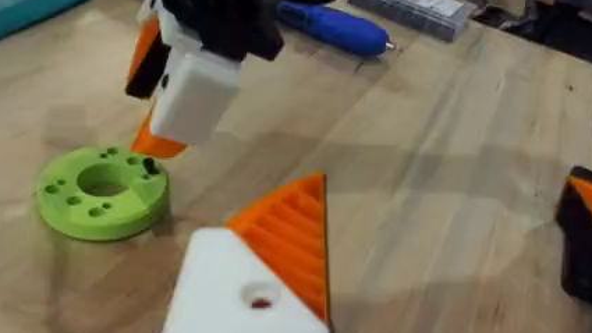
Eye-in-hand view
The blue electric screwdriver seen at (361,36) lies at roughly 655 mm from the camera.
